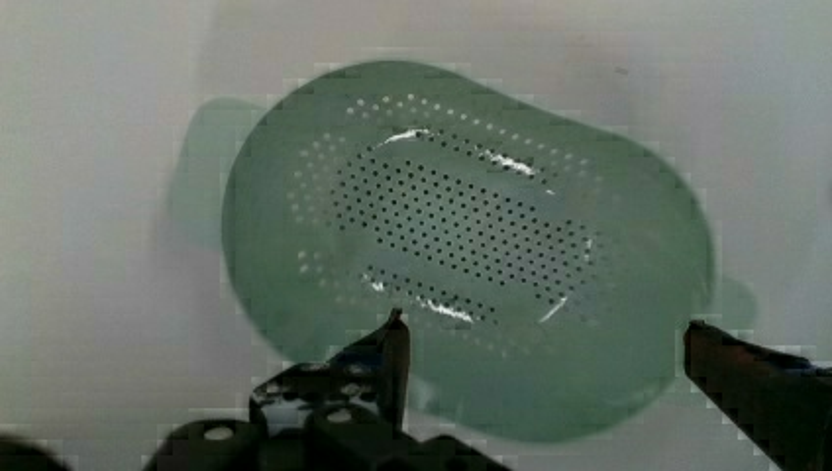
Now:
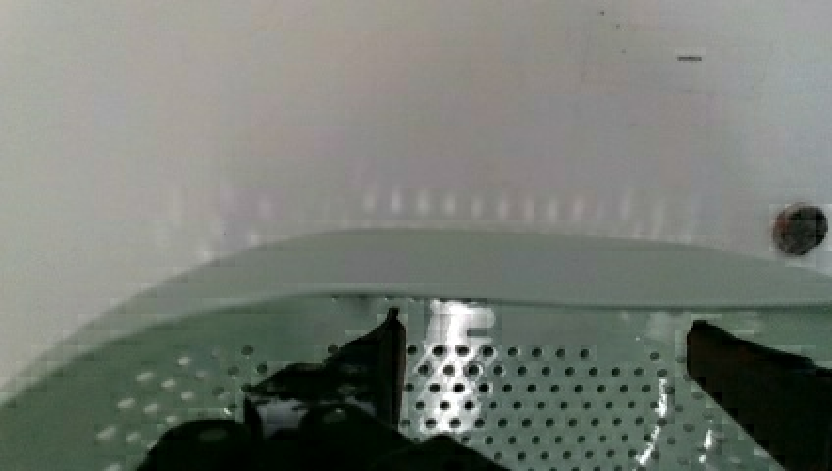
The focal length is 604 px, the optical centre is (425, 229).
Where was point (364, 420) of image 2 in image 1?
on the gripper
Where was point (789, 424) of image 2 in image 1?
on the gripper
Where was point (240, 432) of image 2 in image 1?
on the gripper
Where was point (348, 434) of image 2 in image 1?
on the gripper
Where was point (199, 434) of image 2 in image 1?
on the gripper
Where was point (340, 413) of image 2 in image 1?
on the gripper
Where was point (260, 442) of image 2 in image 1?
on the gripper
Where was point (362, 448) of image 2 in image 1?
on the gripper
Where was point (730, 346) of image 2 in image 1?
on the gripper
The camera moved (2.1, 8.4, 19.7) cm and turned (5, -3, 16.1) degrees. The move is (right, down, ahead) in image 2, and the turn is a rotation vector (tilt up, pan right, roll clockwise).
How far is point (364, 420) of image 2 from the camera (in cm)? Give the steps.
Same point in image 1: it moves with the camera, so can't triangulate
Estimated depth: about 10.2 cm
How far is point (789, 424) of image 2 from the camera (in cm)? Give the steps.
Same point in image 1: it moves with the camera, so can't triangulate
Estimated depth: about 12.5 cm
